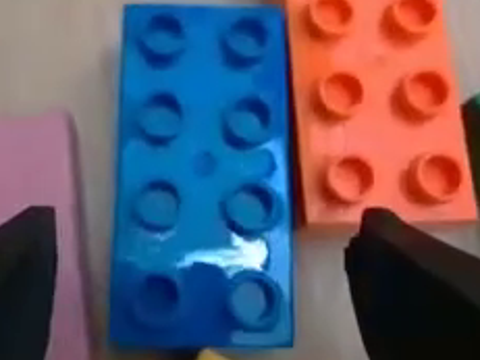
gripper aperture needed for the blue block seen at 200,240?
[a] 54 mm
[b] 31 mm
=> b
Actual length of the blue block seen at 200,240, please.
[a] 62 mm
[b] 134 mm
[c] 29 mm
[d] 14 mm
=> a
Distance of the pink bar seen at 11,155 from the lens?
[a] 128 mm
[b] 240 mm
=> a
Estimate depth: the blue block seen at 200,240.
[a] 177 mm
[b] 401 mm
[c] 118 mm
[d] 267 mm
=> c
